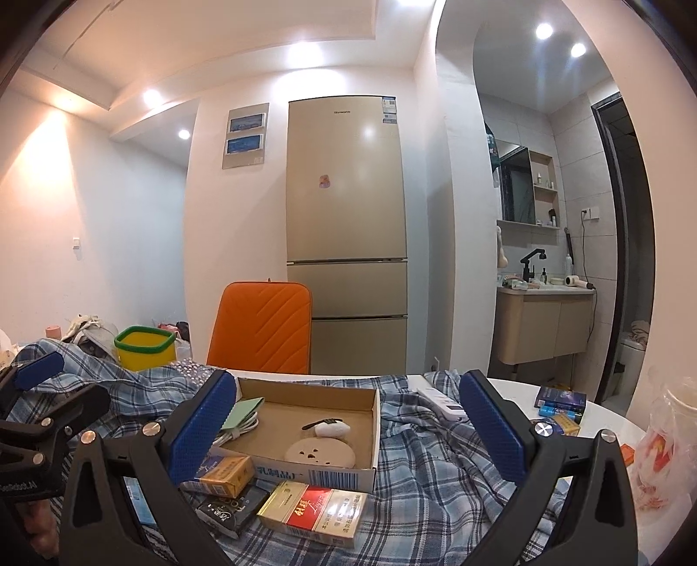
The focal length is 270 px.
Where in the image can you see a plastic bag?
(667, 449)

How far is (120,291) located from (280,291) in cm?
269.2

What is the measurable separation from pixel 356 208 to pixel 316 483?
1.056m

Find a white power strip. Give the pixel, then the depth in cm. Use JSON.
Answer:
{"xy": [442, 403], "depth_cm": 35.3}

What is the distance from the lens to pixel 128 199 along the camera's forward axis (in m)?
2.103

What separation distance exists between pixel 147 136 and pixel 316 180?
2508 millimetres

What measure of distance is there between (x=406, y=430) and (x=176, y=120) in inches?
115.08

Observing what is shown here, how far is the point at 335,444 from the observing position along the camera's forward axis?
28.9cm

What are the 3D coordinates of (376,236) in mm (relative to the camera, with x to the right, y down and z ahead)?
(119, -247, 1127)

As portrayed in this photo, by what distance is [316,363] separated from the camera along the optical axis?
1.199 meters

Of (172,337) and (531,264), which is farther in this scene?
(531,264)

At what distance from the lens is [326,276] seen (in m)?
1.150

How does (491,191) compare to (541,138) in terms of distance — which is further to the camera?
(541,138)

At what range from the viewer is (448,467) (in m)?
0.240

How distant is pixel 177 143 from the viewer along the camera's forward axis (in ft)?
7.376

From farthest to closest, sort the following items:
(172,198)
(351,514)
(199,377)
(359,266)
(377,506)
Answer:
1. (172,198)
2. (359,266)
3. (199,377)
4. (377,506)
5. (351,514)

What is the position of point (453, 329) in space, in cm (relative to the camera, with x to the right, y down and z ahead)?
(51.8, 17.5, 124.7)

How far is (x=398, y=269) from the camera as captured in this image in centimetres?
114.2

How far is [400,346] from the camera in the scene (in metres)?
1.180
